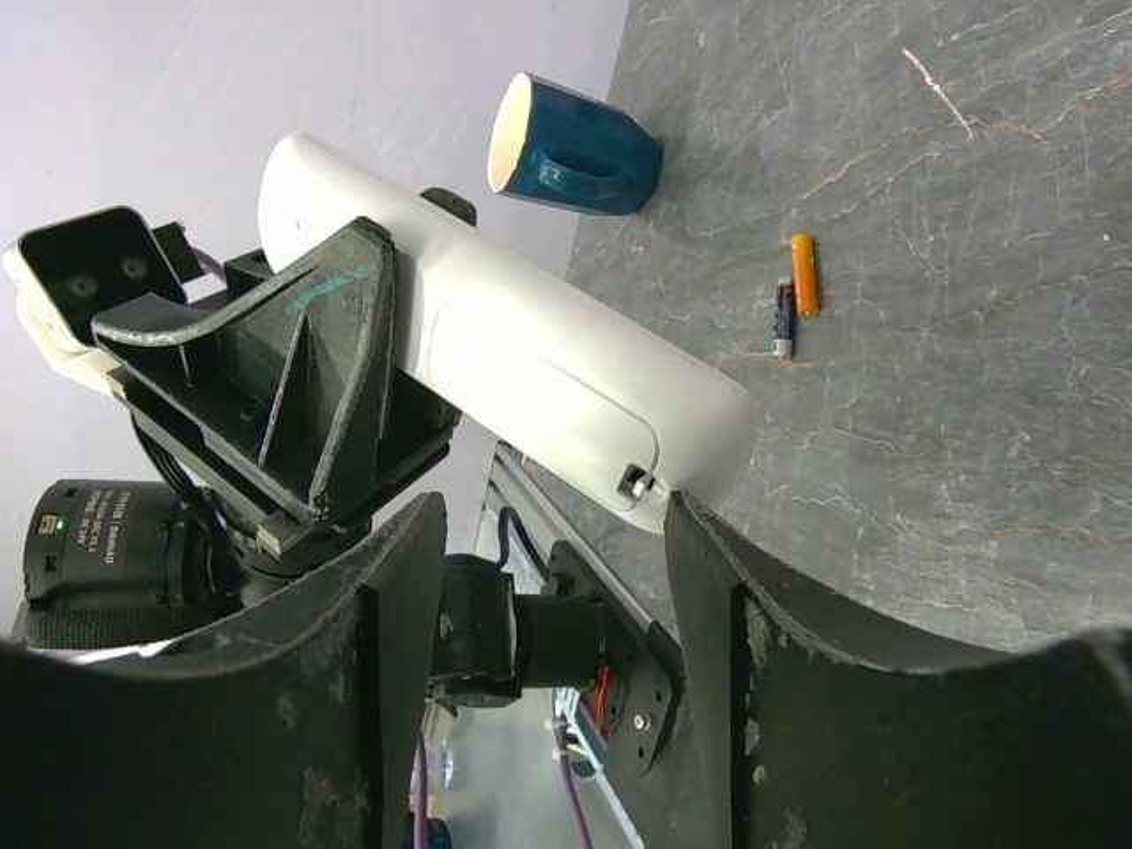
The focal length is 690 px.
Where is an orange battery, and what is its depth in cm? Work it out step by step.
Position in the image: (807, 292)
Edge pixels: (800, 233), (809, 316)
Size in the image = √((809 − 800)² + (316 − 233)²) = 83 px
Real size ≈ 4.4 cm
Depth = focal length × real size / size in the image = 690 × 4.4 / 83 = 36.6 cm
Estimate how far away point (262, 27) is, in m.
0.565
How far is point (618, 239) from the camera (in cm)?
56.3
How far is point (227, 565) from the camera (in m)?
0.272
